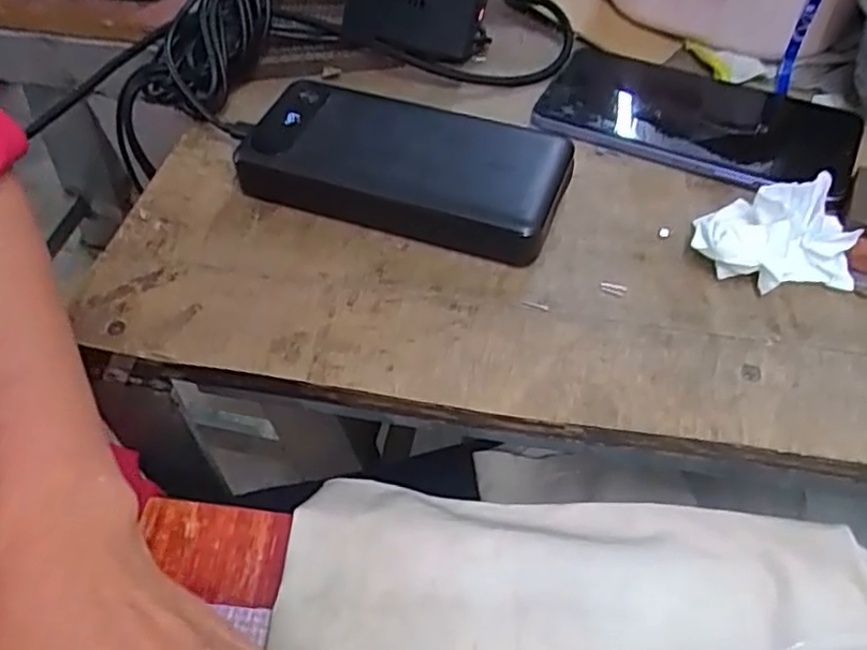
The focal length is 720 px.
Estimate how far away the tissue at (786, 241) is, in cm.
31.8
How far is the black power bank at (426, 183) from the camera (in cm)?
35.5
